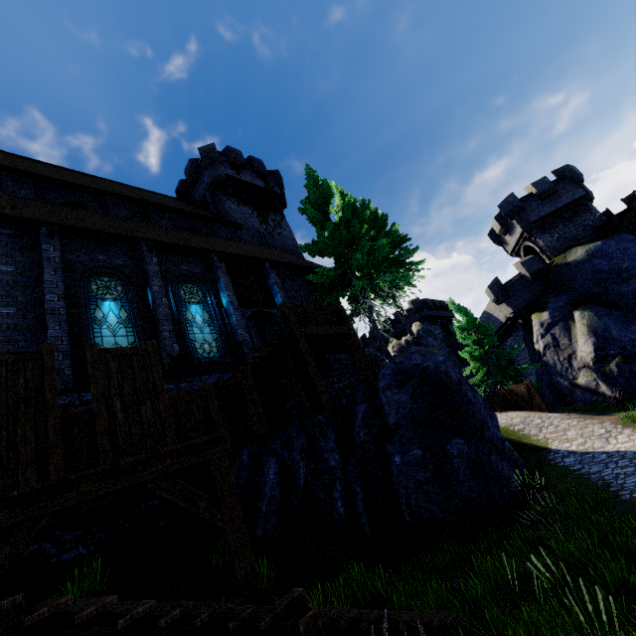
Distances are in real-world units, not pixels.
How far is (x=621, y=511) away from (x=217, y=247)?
54.9 feet

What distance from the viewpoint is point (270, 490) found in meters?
8.36

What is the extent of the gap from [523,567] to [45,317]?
13805 millimetres

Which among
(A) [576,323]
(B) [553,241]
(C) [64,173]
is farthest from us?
(B) [553,241]

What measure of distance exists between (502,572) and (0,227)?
16268mm

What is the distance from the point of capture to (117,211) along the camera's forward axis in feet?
54.8

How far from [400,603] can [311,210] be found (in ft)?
52.2

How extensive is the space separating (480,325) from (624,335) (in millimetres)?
9644

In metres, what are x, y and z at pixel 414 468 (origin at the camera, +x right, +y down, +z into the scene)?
(3.29, 5.11, 10.80)

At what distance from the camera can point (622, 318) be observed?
20031 millimetres

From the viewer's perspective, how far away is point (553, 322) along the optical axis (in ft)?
78.6

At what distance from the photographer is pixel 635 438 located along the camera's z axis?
12125mm

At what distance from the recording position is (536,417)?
18.4 m

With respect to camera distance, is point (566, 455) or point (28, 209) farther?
point (566, 455)

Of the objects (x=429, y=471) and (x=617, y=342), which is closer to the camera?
(x=429, y=471)

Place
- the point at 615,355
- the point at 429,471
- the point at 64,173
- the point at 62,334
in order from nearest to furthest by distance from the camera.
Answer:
the point at 62,334, the point at 429,471, the point at 64,173, the point at 615,355

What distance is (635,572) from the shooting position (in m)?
5.53

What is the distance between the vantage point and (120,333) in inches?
416

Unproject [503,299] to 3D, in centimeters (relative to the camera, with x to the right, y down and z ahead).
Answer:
(1663, -165, 2853)

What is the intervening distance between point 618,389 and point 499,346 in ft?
62.6

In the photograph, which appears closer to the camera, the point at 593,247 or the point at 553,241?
the point at 593,247

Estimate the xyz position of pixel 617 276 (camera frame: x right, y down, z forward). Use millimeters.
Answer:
(20390, -2807, 21641)

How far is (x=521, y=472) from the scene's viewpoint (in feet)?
39.1
